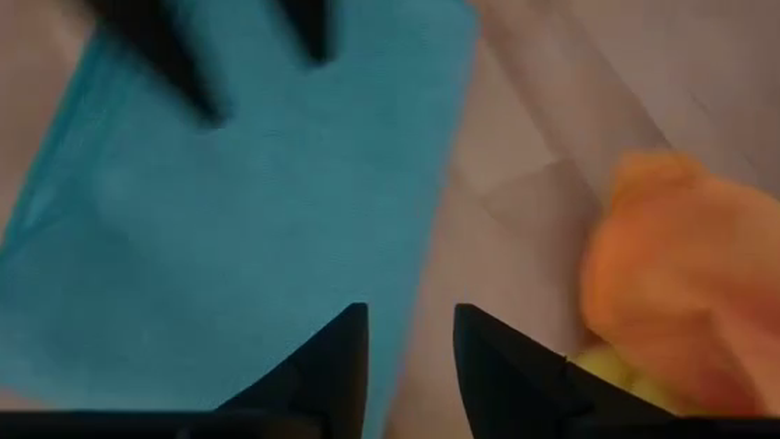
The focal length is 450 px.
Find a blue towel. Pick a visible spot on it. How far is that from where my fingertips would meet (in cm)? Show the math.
Where the fingertips would meet: at (420, 329), depth ≈ 11.0 cm
Blue towel: at (199, 238), depth ≈ 17.7 cm
Forward = object depth − fingertip depth = 17.7 − 11.0 = 6.7 cm
Right of the fingertips ≈ -8.0 cm
Down from the fingertips ≈ -2.4 cm
Distance = √(forward² + right² + down²) = √(6.7² + (-8.0)² + (-2.4)²) = 10.7 cm
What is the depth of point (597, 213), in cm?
19.1
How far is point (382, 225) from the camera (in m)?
0.183
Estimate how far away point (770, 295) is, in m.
0.130
